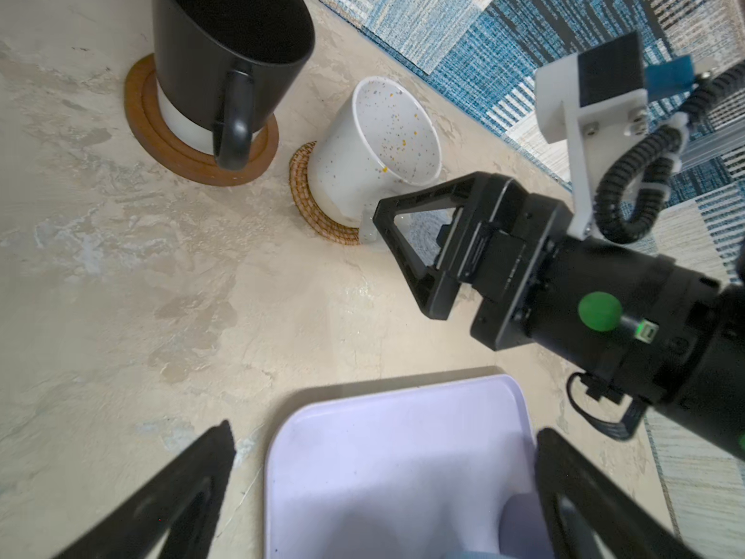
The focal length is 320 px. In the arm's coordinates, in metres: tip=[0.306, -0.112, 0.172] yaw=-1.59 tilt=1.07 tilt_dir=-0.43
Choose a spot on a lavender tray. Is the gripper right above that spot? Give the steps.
Lavender tray: at (388, 462)
Going straight down, the gripper lands at: (237, 443)
Gap right in the image: about 0.122 m
Gap up in the image: about -0.016 m
Image right, in the arm's axes = (cos(yaw), sin(yaw)) = (cos(-1.59), sin(-1.59)) = (-0.019, -1.000)
Image up, in the arm's axes = (-sin(yaw), cos(yaw)) = (1.000, -0.019)
Move = gap right * image right + gap up * image up = 0.122 * (-0.019, -1.000) + (-0.016) * (1.000, -0.019) = (-0.018, -0.122) m
Target = tip + move = (0.306, -0.112) + (-0.018, -0.122) = (0.288, -0.234) m
Distance to move = sqrt((-0.018)^2 + (-0.122)^2) = 0.123 m
Lined up (within 0.02 m)? 0.123 >= 0.02, so no
